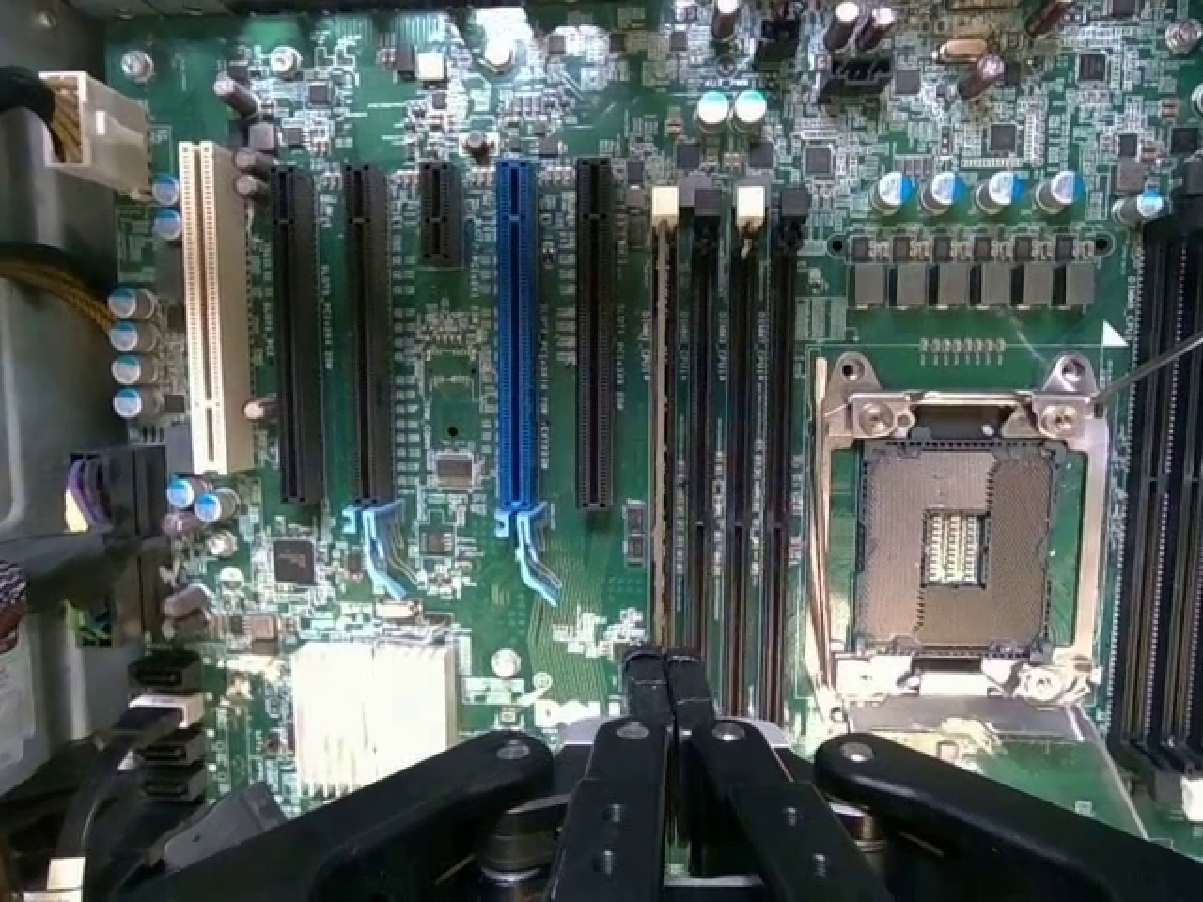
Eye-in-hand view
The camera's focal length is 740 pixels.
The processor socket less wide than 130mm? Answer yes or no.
Yes
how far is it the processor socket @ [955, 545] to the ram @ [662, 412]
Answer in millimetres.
86
